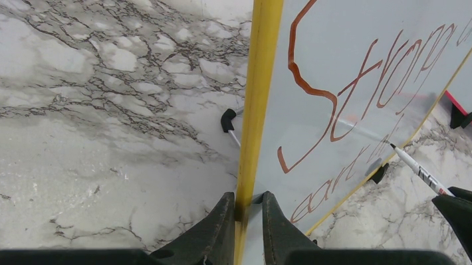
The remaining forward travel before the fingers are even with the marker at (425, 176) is 3.8 in.
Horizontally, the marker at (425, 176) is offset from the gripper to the right.
